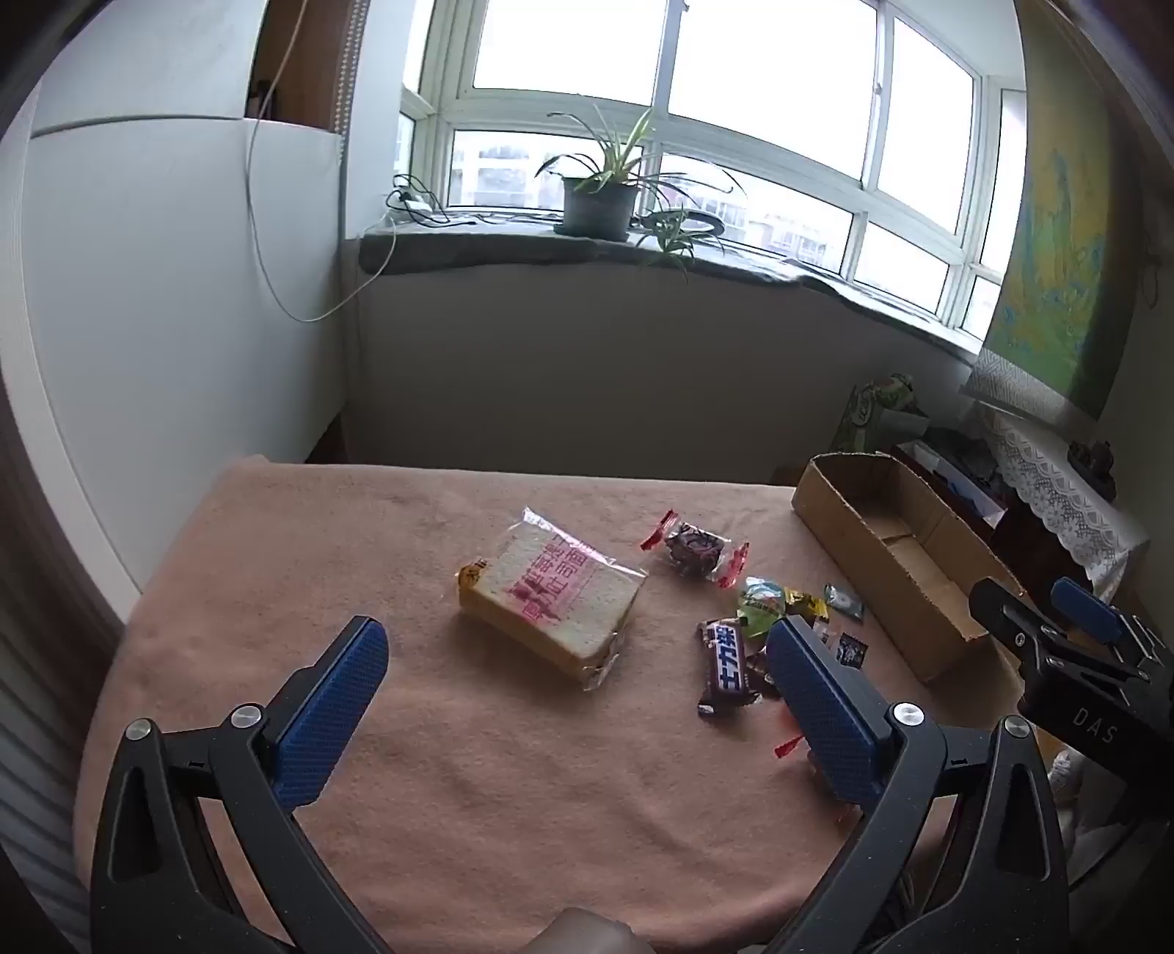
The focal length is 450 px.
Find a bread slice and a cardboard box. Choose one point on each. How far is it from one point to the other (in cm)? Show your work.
Bread slice: pixel (548, 591), depth ~ 29.2 cm
Cardboard box: pixel (910, 558), depth ~ 40.5 cm
Difference across the image ~ 39.7 cm
Depth difference = 40.5 - 29.2 = 11.3 cm
Total distance = sqrt(difference across the image**2 + depth difference**2) = sqrt(39.7**2 + 11.3**2) = 41.3 cm
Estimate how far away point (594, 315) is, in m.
0.77
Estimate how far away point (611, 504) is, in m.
0.43
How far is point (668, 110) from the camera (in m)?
1.11
